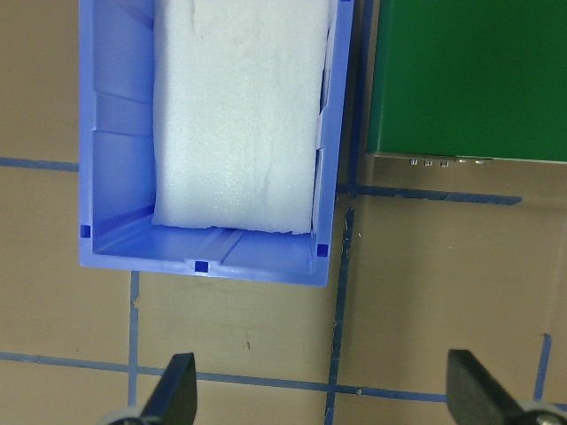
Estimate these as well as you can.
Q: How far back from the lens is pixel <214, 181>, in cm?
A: 42.4
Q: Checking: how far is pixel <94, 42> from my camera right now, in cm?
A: 31.0
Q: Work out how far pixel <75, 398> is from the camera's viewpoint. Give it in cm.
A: 50.6
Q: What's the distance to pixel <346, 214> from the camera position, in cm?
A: 45.6
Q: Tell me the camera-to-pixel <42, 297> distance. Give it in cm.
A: 48.7
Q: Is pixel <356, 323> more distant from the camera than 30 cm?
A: yes
